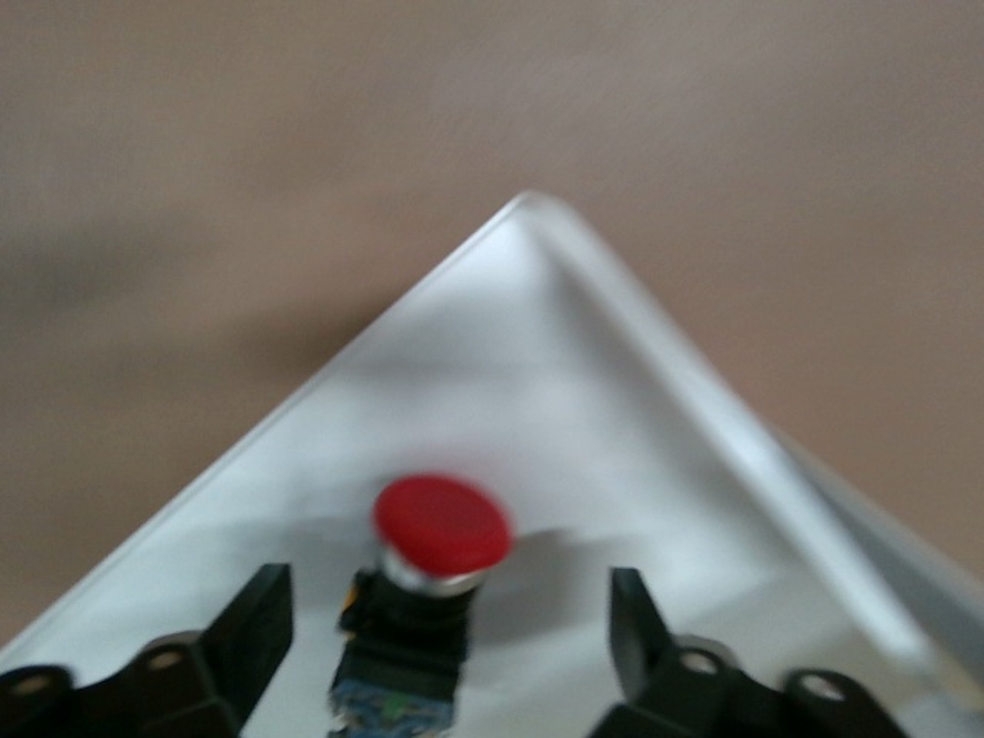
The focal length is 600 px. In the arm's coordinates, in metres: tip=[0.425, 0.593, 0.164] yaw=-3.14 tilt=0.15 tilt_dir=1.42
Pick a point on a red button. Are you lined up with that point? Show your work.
Red button: pixel (443, 531)
Going straight down, the gripper lands at: (473, 447)
Gap right in the image ≈ -0.008 m
Gap up in the image ≈ -0.005 m
Image right, in the arm's axes = (cos(yaw), sin(yaw)) = (cos(-3.14), sin(-3.14)) = (-1.000, -0.002)
Image up, in the arm's axes = (-sin(yaw), cos(yaw)) = (0.002, -1.000)
Move = gap right × image right + gap up × image up = -0.008 × (-1.000, -0.002) + (-0.005) × (0.002, -1.000) = (0.008, 0.005) m
New position = tip + move = (0.425, 0.593) + (0.008, 0.005) = (0.433, 0.598) m
Distance to move = √(0.008² + 0.005²) = 0.009 m
Lined up (within 0.02 m)? 0.009 < 0.02, so yes
